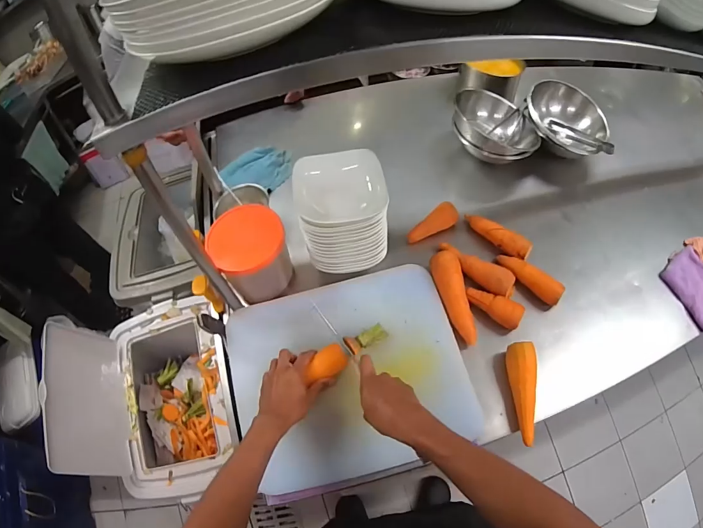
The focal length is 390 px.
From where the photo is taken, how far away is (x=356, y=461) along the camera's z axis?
1.821ft

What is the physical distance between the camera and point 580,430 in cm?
126.4

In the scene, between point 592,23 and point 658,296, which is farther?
point 658,296

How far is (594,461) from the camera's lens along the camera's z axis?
1202 millimetres

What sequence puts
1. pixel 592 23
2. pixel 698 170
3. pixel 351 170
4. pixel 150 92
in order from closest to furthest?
pixel 150 92, pixel 592 23, pixel 351 170, pixel 698 170

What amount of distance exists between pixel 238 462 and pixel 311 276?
17.50 inches

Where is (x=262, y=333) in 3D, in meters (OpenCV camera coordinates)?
(-0.157, 0.120, 0.672)

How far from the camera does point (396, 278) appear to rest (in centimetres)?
72.8

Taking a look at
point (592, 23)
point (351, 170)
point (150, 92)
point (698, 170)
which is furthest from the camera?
point (698, 170)

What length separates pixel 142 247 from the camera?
3.729 feet

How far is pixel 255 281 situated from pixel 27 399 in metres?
1.304

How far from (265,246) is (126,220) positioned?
0.782 metres

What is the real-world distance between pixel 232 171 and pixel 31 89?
6.526ft

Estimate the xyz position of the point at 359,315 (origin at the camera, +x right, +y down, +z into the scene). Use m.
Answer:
(0.014, 0.090, 0.681)

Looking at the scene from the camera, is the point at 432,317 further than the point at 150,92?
Yes

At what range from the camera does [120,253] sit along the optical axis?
1069 mm

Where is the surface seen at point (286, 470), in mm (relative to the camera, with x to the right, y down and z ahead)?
(-108, 328, 563)

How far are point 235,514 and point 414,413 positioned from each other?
24.7cm

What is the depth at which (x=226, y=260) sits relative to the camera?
0.649m

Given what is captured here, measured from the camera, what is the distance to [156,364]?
1.046m

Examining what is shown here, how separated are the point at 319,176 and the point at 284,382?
33.1 cm

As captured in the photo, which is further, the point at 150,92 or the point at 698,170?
the point at 698,170

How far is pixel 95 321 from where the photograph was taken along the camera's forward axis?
1755 mm
